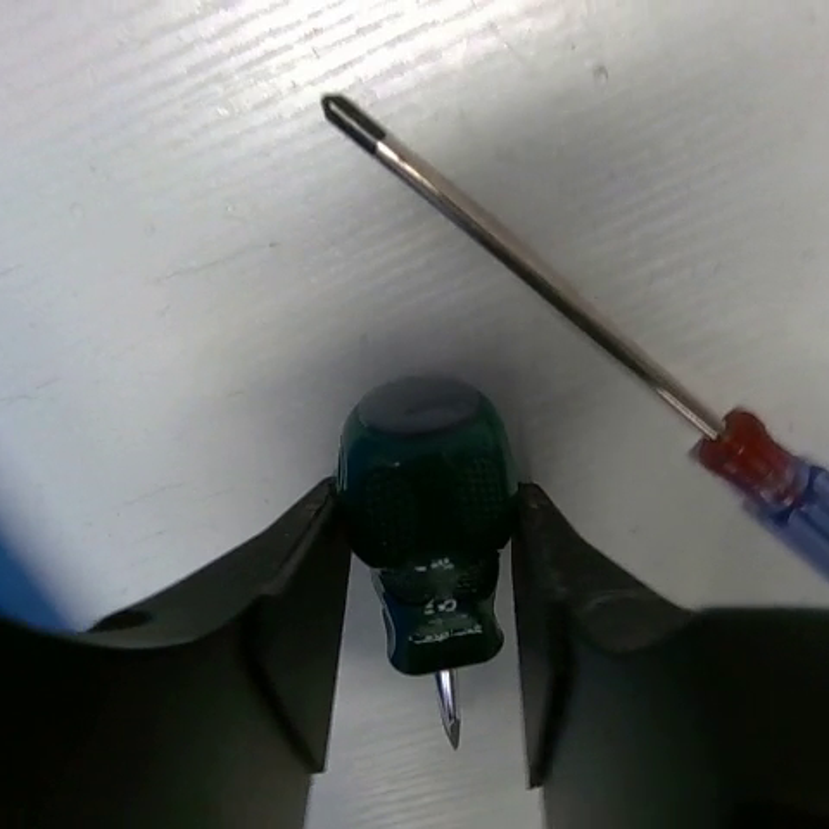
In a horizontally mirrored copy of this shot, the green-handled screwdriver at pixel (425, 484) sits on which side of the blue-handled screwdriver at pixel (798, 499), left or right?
right
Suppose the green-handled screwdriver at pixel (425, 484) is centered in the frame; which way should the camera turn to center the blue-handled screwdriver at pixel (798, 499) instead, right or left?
right
